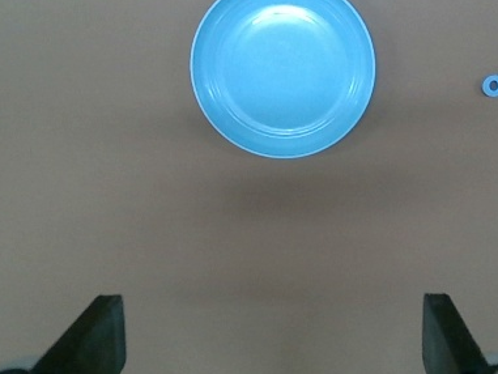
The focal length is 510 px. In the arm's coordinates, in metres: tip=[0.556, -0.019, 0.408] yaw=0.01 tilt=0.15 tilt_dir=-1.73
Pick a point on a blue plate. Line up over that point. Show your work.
Blue plate: at (282, 66)
Going straight down, the gripper lands at: (306, 83)
Gap right in the image ≈ -0.026 m
Gap up in the image ≈ 0.020 m
Image right, in the arm's axes = (cos(yaw), sin(yaw)) = (cos(0.01), sin(0.01)) = (1.000, 0.010)
Image up, in the arm's axes = (-sin(yaw), cos(yaw)) = (-0.010, 1.000)
Move = gap right × image right + gap up × image up = -0.026 × (1.000, 0.010) + 0.020 × (-0.010, 1.000) = (-0.026, 0.020) m
New position = tip + move = (0.556, -0.019) + (-0.026, 0.020) = (0.530, 0.001) m
Distance to move = √((-0.026)² + 0.020²) = 0.033 m
Lined up before moving (within 0.02 m)? 0.033 ≥ 0.02, so no
